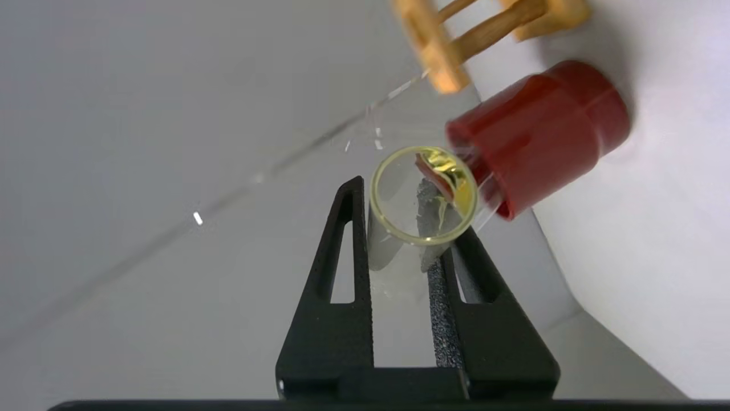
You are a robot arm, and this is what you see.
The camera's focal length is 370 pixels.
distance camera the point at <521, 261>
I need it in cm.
~51.0 cm.
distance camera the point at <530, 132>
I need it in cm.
~22.1 cm.
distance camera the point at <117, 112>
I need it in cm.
~39.5 cm.
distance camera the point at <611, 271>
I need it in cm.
~37.1 cm.
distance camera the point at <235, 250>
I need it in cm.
~45.7 cm.
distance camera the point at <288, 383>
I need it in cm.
~6.8 cm.
